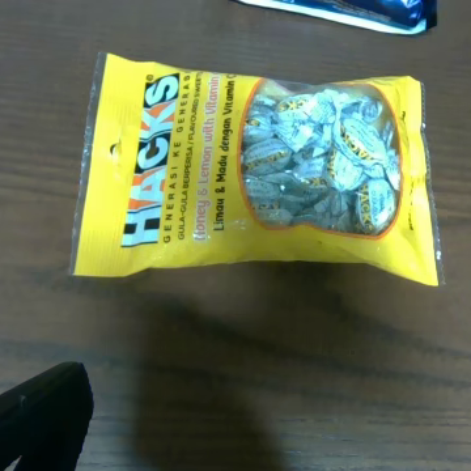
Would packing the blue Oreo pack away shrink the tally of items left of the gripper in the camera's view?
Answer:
no
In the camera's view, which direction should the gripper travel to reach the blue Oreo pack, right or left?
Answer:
right
